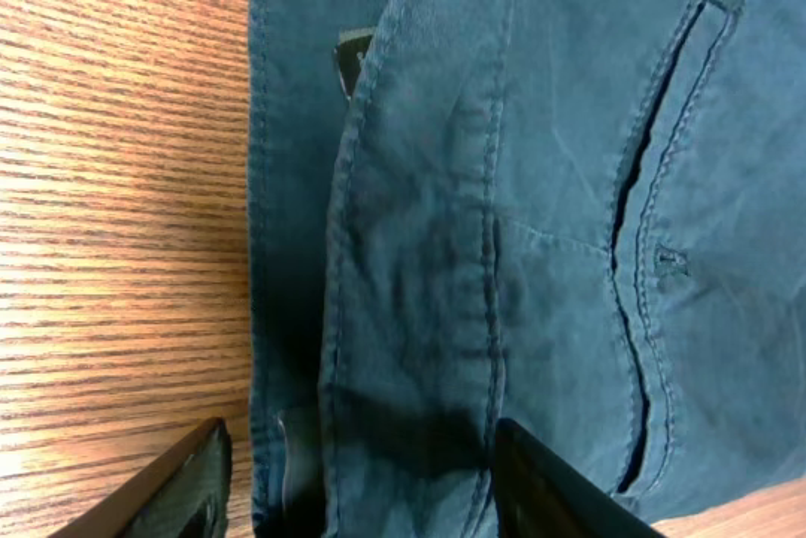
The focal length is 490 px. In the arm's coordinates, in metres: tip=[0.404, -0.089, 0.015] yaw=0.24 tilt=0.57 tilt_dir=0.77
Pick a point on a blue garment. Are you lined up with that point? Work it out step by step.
Blue garment: at (548, 223)
Going straight down, the gripper lands at: (337, 419)
Offset right in the picture: about 0.068 m
Offset up in the picture: about 0.039 m
Picture right, in the arm's axes = (cos(yaw), sin(yaw)) = (cos(0.24), sin(0.24)) = (0.971, 0.238)
Picture up, in the arm's axes = (-sin(yaw), cos(yaw)) = (-0.238, 0.971)
Move = offset right * picture right + offset up * picture up = 0.068 * (0.971, 0.238) + 0.039 * (-0.238, 0.971) = (0.057, 0.054) m
Goal = tip + move = (0.404, -0.089) + (0.057, 0.054) = (0.461, -0.035) m
Distance to move = sqrt(0.057^2 + 0.054^2) = 0.079 m
Lined up (within 0.02 m)? 0.079 >= 0.02, so no
